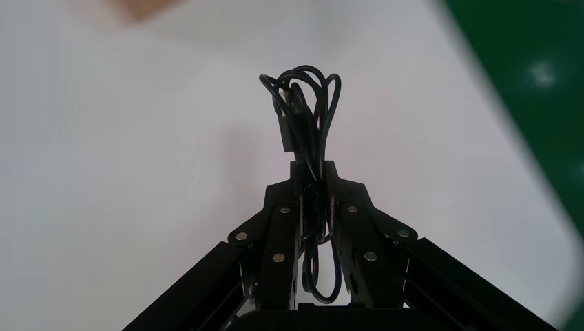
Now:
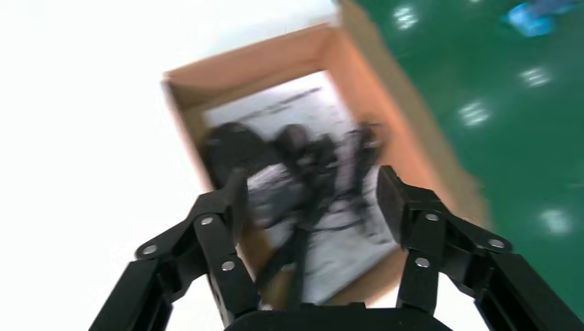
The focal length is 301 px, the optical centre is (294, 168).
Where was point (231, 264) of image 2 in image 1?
on the gripper
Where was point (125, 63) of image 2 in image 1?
out of view
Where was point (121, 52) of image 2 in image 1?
out of view
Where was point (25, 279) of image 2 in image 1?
out of view
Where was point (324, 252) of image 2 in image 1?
out of view
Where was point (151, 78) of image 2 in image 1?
out of view
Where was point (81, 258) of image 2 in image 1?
out of view
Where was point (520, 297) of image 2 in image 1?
on the gripper
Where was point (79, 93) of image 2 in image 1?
out of view
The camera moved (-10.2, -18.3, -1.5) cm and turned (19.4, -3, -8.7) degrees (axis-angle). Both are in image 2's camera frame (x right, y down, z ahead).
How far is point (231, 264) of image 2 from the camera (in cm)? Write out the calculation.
In image 1: it moves with the camera, so can't triangulate
Estimated depth ≈ 8.9 cm
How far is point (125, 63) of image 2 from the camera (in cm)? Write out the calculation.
In image 1: out of view, so can't triangulate
Estimated depth ≈ 29.2 cm
